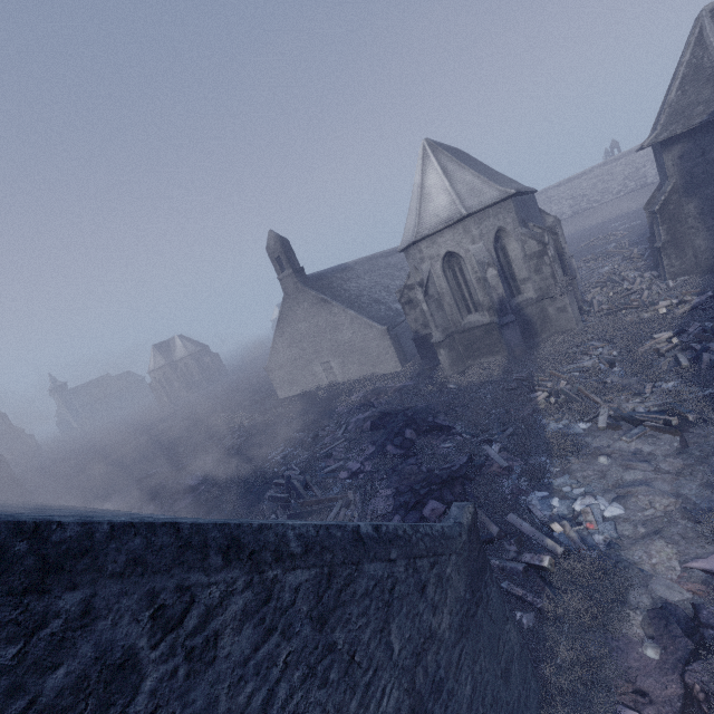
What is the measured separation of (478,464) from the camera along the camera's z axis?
36.0 feet

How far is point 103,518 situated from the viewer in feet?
6.70

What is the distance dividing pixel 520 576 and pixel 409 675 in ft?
14.7

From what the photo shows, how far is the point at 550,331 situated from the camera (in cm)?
1867

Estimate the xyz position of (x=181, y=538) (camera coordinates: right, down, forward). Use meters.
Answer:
(-1.08, 1.11, 2.19)

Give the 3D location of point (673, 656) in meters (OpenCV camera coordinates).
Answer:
(4.49, 4.25, 5.06)

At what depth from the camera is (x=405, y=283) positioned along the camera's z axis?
843 inches

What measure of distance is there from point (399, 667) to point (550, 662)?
3962mm

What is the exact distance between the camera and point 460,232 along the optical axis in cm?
1738

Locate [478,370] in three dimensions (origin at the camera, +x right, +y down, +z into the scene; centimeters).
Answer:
(613, 71, 1809)

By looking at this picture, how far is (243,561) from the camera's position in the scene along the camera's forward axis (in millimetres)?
2381

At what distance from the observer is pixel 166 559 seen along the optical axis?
2070 millimetres

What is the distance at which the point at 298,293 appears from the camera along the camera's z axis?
28.1 metres

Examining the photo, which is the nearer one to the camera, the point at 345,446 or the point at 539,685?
the point at 539,685

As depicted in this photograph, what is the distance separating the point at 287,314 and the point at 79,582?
28438 mm

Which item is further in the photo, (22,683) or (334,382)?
(334,382)

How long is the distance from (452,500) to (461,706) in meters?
6.01

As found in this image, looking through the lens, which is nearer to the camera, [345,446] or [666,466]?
[666,466]

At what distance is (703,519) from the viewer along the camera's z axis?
6.80 metres

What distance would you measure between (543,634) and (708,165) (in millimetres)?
21730

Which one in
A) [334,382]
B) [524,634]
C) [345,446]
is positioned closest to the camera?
[524,634]

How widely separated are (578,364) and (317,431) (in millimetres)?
13374

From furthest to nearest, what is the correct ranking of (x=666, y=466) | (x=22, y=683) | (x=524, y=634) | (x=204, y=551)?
(x=666, y=466) > (x=524, y=634) > (x=204, y=551) > (x=22, y=683)
